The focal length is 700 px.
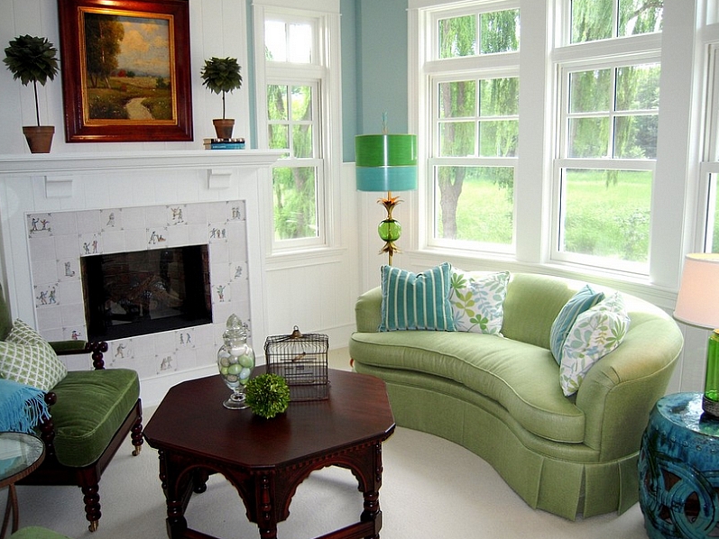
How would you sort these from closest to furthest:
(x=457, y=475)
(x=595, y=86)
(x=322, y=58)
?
1. (x=457, y=475)
2. (x=595, y=86)
3. (x=322, y=58)

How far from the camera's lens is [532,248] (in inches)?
186

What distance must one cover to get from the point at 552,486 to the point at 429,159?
9.59ft

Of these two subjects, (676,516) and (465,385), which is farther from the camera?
(465,385)

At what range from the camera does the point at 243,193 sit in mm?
4769

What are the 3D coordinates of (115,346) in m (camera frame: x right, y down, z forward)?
(-1.55, 0.49, 4.42)

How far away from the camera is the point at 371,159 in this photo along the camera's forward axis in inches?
175

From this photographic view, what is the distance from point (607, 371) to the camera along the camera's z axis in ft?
9.62

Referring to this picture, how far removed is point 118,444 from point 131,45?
2459 mm

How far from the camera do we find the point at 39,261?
409cm

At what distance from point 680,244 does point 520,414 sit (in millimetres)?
1452

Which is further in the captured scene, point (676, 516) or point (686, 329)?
point (686, 329)

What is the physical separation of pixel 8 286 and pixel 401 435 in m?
2.43

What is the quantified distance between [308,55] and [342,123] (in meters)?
0.57

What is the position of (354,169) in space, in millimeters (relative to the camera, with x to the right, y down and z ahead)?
(-43, -807, 5586)

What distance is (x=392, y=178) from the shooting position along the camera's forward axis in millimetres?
4445

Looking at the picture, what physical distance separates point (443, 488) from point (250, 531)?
0.95m

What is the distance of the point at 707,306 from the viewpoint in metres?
2.74

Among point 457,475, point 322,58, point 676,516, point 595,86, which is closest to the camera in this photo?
point 676,516

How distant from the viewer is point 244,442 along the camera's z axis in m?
2.77

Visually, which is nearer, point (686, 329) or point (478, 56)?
point (686, 329)

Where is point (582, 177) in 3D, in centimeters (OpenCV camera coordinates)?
(144, -60, 449)

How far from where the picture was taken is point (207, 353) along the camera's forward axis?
4.80 m
